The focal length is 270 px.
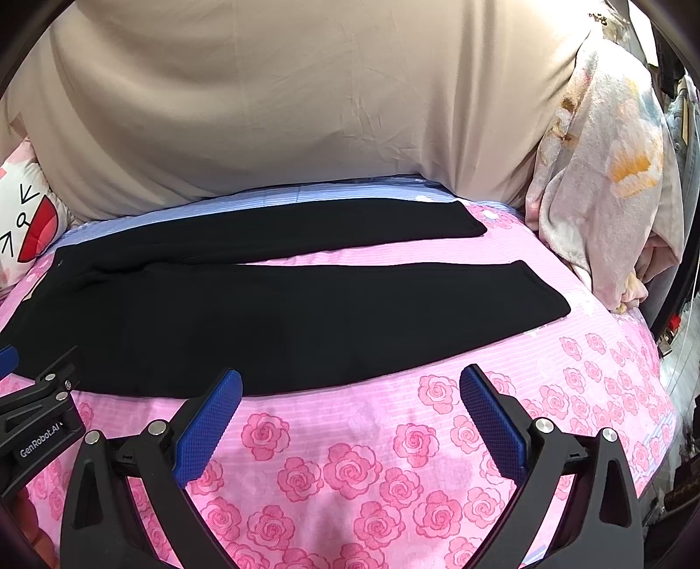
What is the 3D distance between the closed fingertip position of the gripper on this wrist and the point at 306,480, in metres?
0.094

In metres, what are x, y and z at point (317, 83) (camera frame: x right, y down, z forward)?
(-0.056, -0.339, 0.339)

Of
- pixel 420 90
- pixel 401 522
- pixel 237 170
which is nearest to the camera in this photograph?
pixel 401 522

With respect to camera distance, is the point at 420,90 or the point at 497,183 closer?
the point at 420,90

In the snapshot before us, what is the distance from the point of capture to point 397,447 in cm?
16.9

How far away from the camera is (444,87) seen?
1.244 feet

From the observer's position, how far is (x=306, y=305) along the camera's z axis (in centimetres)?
27.2

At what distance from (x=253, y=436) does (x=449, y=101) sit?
1.922ft

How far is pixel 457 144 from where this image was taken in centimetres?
46.6

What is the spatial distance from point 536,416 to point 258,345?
0.842 ft

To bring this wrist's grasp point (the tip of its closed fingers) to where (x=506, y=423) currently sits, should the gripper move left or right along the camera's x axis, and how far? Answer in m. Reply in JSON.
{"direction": "right", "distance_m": 0.049}

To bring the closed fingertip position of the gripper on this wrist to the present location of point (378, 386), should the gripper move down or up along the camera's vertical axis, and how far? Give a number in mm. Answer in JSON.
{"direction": "down", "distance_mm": 38}

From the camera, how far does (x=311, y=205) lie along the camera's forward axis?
45.0cm

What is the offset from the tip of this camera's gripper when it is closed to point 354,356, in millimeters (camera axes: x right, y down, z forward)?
(1, 16, 99)

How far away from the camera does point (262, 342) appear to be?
0.232 metres

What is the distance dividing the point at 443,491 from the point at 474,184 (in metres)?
0.577

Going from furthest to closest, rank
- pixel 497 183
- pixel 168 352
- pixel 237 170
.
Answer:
pixel 497 183 → pixel 237 170 → pixel 168 352

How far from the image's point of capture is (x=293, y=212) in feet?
1.421

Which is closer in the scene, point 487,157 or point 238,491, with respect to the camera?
point 238,491

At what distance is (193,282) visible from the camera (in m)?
0.287

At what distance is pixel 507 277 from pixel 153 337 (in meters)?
0.432

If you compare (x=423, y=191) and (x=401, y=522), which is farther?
(x=423, y=191)

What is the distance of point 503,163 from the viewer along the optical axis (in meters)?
0.486

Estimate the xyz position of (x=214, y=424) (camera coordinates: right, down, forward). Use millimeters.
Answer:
(-50, 47, 82)

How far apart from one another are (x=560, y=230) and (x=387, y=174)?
39.1 centimetres

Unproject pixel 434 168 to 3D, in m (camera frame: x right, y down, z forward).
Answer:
(0.178, -0.272, 0.527)

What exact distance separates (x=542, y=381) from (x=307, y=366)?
22.6 cm
